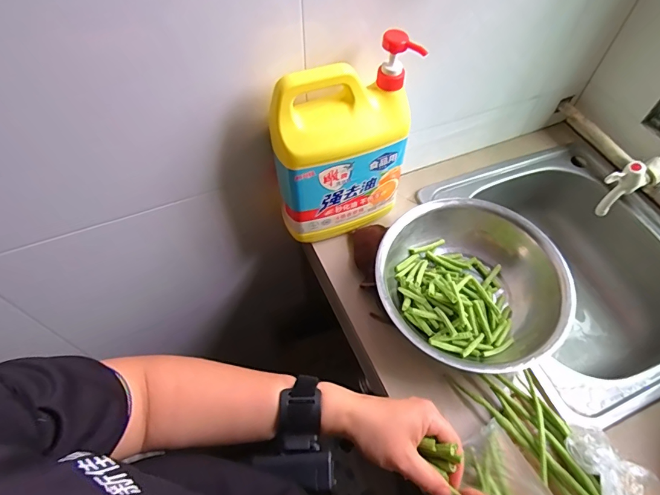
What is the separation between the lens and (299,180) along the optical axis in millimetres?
516

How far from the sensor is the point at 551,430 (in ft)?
1.529

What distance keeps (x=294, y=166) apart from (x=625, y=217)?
2.026ft

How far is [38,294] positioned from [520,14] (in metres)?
0.792

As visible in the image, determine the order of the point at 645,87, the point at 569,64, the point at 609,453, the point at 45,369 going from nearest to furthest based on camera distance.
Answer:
the point at 45,369, the point at 609,453, the point at 569,64, the point at 645,87

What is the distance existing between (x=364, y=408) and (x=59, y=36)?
1.559ft

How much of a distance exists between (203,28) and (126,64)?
110 mm

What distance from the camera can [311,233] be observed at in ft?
2.035

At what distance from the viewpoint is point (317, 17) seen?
1.510 feet

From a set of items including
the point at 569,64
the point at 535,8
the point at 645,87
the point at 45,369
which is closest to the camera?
the point at 45,369

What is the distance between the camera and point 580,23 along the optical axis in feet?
2.019

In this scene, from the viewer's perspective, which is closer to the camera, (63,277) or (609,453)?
(609,453)

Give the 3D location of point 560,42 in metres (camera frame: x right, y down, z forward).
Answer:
(0.372, -0.330, 0.629)

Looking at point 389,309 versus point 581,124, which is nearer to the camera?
point 389,309

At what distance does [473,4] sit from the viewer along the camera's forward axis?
0.516 metres

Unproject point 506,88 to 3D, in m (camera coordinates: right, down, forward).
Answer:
(0.299, -0.269, 0.666)

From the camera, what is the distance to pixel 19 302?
613 millimetres

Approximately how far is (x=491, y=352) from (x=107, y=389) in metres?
0.435

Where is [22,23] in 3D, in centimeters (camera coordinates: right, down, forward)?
(-28.7, -21.0, 40.5)

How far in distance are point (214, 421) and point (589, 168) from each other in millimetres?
782

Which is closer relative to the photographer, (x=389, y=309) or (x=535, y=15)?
(x=389, y=309)

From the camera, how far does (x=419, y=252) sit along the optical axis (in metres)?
0.614

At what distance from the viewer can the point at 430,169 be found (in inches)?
29.65
